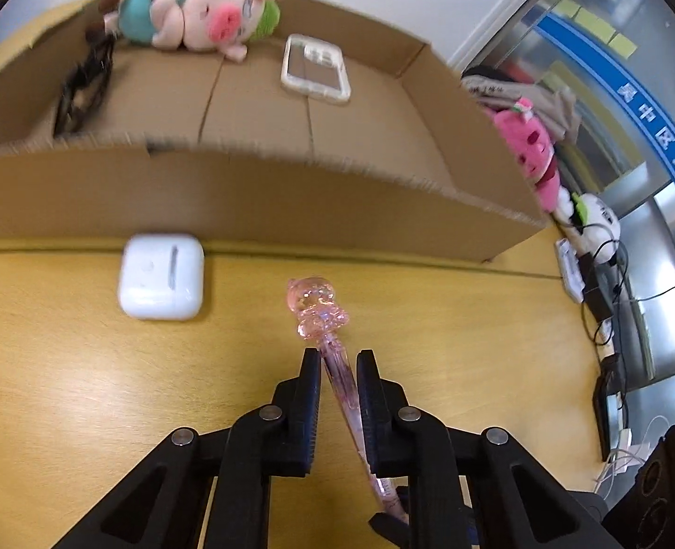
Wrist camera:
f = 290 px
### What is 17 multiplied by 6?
102

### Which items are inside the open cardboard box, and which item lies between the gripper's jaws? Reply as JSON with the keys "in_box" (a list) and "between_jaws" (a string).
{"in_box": ["plush toy", "black cable or strap-like item", "phone-shaped item with a white edge"], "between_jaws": "pink pen"}

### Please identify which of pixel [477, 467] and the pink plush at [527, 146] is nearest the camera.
pixel [477, 467]

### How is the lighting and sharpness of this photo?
The scene is brightly lit, and the image is a little soft.

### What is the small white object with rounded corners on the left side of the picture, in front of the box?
A white earbud case

